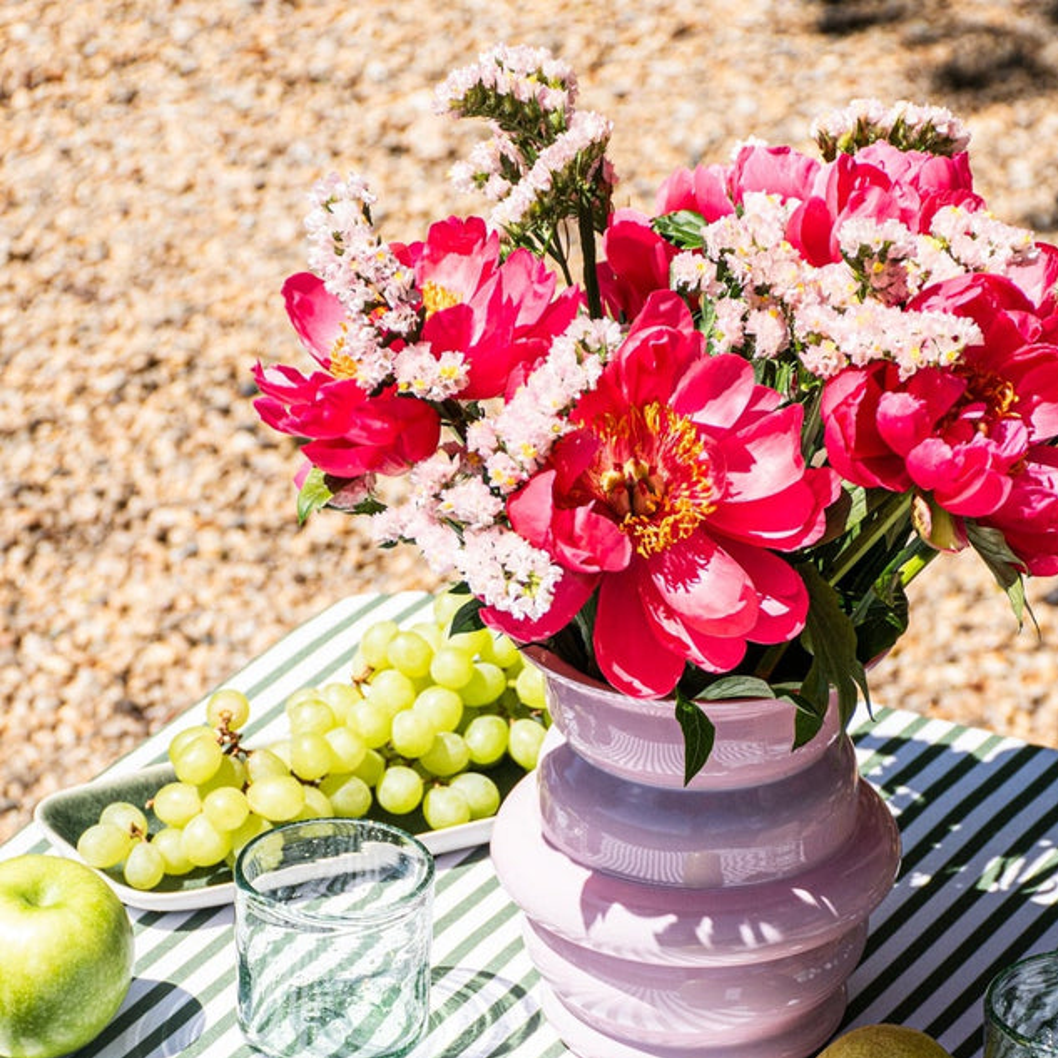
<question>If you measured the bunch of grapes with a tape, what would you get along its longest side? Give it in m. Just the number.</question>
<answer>0.22</answer>
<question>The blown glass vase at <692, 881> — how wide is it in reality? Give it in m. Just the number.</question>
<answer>0.15</answer>
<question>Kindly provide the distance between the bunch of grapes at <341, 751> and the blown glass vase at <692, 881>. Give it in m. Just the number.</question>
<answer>0.24</answer>
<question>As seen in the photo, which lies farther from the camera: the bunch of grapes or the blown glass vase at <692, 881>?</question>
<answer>bunch of grapes</answer>
